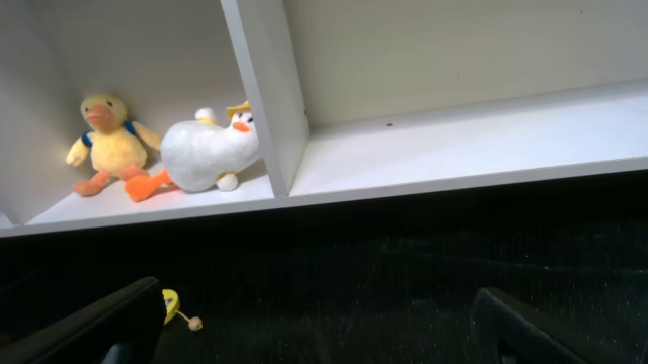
What's the horizontal offset of the yellow plush duck located at x=117, y=155 from the tool tip in this view in inches? Answer in a sentence.
The lateral shift required before the jaws line up with the yellow plush duck located at x=117, y=155 is 10.6 in left.
Determine the axial distance between the fingertips and the white goose plush. I need it in inches. Answer in a sentence.
In the pointing direction, the distance still to close between the jaws and the white goose plush is 9.3 in.
What's the forward offset of the yellow plush duck located at x=117, y=155 from the fingertips along the tool axis in inches? Answer in a sentence.
Moving straight along its axis, the tool tip reaches the level of the yellow plush duck located at x=117, y=155 after 12.3 in.
left or right for the white goose plush
Answer in a sentence.
With respect to the fingers, the white goose plush is located on the left.
